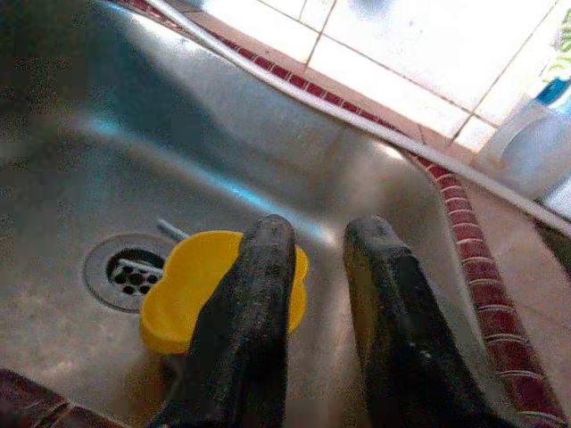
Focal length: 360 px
distance from camera to the spot at pixel column 219, row 175?
approximately 39.3 cm

Looking at this photo, what's the depth of the spot at pixel column 560, row 250?
approximately 33.0 cm

Which one is farther, camera-wise: the drain at column 126, row 272 or the spot at pixel column 175, row 66?
the spot at pixel column 175, row 66

Need to know the nearer one: the spot at pixel column 231, row 215 or the spot at pixel column 94, row 272.
the spot at pixel column 94, row 272

